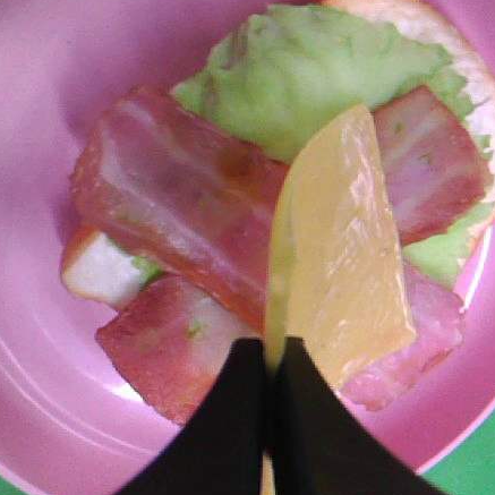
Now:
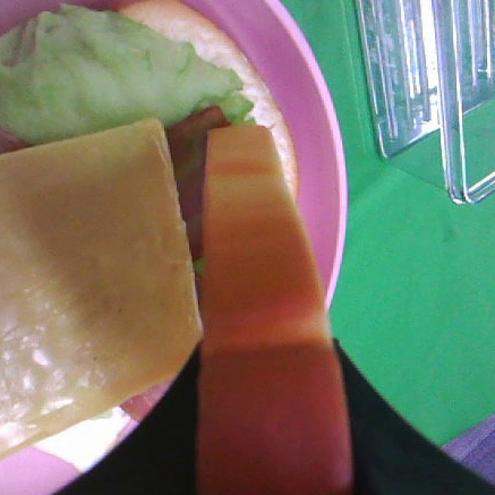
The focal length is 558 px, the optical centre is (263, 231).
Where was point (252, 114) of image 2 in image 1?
[465, 90]
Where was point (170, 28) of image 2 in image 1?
[372, 11]
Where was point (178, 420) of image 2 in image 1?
on the gripper
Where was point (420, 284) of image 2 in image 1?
out of view
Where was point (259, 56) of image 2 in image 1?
[472, 23]
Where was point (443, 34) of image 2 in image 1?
out of view
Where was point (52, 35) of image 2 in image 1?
[261, 36]
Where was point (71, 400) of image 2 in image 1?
hidden
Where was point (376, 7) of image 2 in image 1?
out of view
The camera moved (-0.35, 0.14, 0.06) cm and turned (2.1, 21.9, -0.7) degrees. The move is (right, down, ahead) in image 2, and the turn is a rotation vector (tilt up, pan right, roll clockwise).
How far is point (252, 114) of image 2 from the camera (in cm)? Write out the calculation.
Same point in image 1: (465, 90)
Lens distortion: small
Without the rotation = (465, 90) rotated by (-2.1, -21.9, 0.7) degrees = (244, 120)
Parallax in x = 244 − 252 = -8 px, too small to triangulate
Estimated depth ≈ 17.6 cm
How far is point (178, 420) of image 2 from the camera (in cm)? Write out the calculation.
Same point in image 1: it moves with the camera, so can't triangulate
Estimated depth ≈ 8.4 cm
